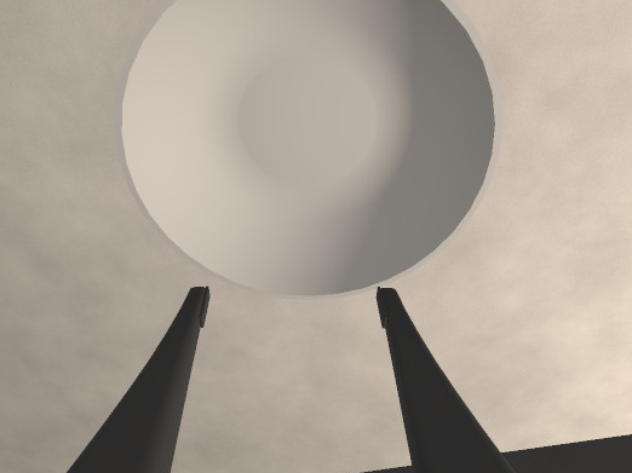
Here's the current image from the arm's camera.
**For this image, is the camera closer to point (218, 378) or not, when compared with point (426, 174)? Reply YES or NO.**
NO.

**What distance separates point (4, 29) from the camera?**
21.6 cm.

**Estimate, in the real 3D scene, the distance from point (322, 139) to point (75, 146).**
12.7 cm.

